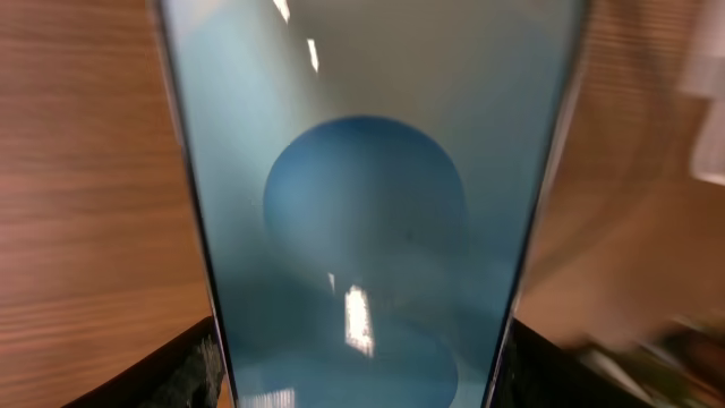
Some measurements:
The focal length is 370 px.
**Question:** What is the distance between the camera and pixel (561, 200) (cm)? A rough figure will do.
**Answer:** ~26 centimeters.

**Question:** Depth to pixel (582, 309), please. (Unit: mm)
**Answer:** ~411 millimeters.

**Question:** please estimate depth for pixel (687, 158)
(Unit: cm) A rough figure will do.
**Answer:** ~30 centimeters.

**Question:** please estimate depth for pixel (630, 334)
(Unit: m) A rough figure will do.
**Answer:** ~0.55 meters.

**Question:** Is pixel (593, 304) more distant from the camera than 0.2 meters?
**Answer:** Yes.

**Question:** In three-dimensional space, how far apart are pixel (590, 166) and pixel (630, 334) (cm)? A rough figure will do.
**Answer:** ~45 centimeters.

